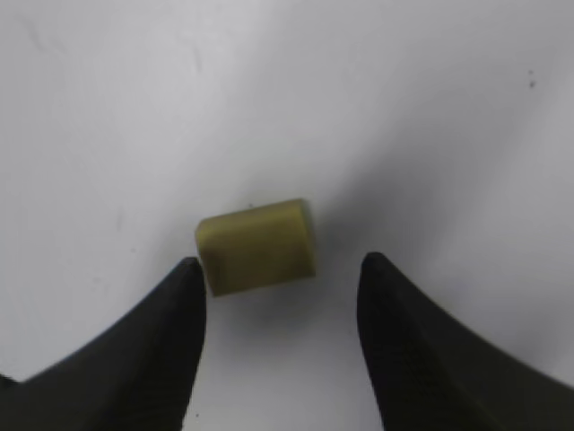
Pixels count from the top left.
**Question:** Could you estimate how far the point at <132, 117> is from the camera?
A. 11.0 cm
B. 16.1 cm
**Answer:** A. 11.0 cm

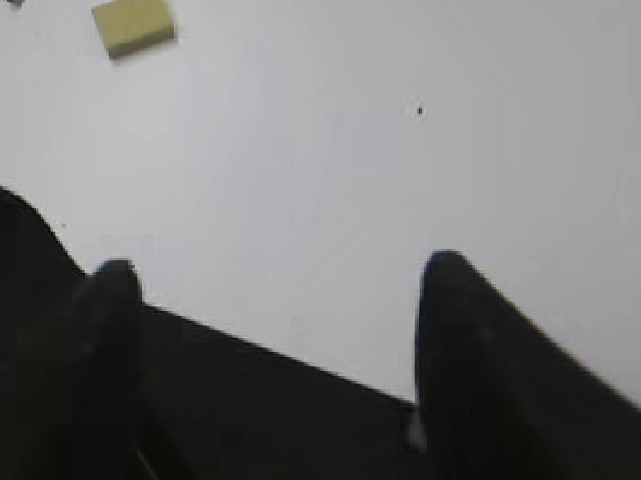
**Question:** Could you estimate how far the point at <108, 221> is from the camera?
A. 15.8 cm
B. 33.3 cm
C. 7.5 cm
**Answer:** B. 33.3 cm

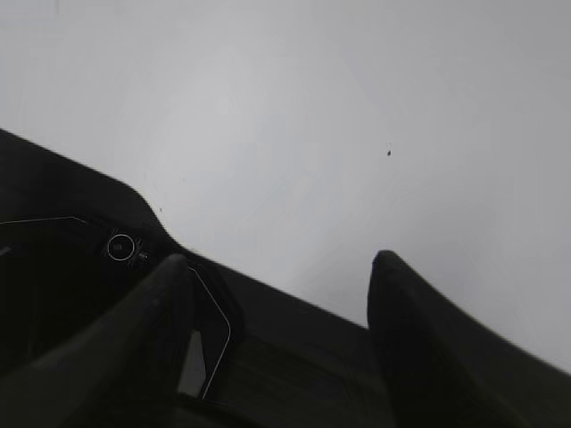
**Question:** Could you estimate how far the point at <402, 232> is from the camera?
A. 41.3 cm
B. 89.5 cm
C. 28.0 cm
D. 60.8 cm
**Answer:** C. 28.0 cm

